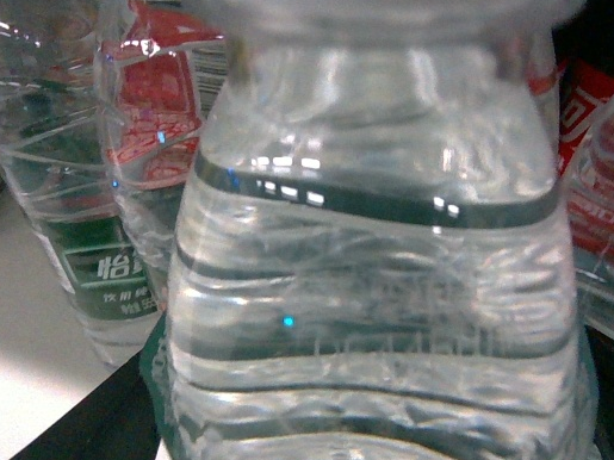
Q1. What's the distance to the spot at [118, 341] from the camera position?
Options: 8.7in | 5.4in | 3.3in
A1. 8.7in

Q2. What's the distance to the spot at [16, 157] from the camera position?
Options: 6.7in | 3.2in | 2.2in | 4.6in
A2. 6.7in

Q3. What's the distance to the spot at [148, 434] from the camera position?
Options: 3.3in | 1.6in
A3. 3.3in

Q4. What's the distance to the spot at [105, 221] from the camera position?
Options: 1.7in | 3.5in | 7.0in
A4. 7.0in

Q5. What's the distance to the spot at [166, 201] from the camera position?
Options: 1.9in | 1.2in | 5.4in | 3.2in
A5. 5.4in

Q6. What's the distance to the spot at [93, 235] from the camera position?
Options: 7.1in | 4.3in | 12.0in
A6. 7.1in

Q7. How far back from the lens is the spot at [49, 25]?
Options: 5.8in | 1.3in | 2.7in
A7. 5.8in

